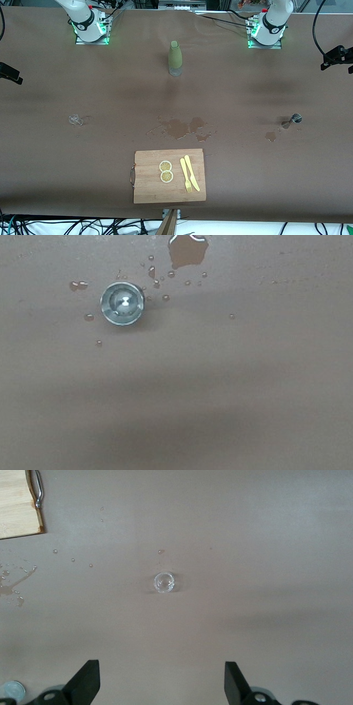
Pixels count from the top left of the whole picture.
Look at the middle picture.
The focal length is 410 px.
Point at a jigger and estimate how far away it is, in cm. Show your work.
Pixel: (123, 302)
Endpoints: (100, 304), (143, 304)
Apparent size = 143 - 100 = 43 px
Real size ≈ 5.9 cm
Distance from the camera = focal length * real size / apparent size = 410 * 5.9 / 43 = 56.3 cm
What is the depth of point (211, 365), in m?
0.593
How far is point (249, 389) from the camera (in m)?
0.603
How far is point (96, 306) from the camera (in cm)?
56.9
